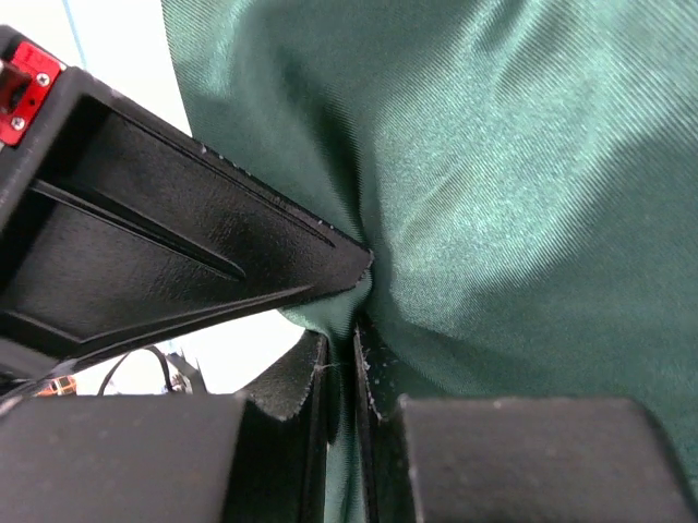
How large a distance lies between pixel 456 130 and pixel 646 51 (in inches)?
1.47

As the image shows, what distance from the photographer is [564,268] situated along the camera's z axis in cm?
9.0

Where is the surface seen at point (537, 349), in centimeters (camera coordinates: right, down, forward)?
(4.6, 2.1, 10.3)

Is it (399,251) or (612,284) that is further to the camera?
(399,251)

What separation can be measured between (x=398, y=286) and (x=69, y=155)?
8.5 cm

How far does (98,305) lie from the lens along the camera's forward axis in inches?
3.97

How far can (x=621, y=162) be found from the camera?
0.077 meters

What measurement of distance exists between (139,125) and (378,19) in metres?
0.060

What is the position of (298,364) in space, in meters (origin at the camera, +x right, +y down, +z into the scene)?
(-0.012, 0.025, 0.103)

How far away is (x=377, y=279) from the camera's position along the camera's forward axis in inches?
5.07

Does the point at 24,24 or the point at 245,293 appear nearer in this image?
the point at 245,293

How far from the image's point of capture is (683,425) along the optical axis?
8.8cm

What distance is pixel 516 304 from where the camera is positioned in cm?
10.0

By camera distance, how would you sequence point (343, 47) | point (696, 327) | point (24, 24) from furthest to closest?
point (24, 24) > point (343, 47) > point (696, 327)

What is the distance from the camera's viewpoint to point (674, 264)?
7.9cm

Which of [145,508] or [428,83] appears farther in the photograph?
[428,83]

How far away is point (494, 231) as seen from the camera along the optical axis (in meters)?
0.096

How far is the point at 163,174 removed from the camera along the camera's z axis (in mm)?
98

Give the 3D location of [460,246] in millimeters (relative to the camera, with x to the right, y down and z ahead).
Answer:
(27, -4, 102)

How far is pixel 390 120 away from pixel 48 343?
97mm

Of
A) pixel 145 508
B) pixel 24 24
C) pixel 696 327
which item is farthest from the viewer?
pixel 24 24

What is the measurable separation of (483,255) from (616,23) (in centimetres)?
4.9

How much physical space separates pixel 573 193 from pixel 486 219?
0.062 feet
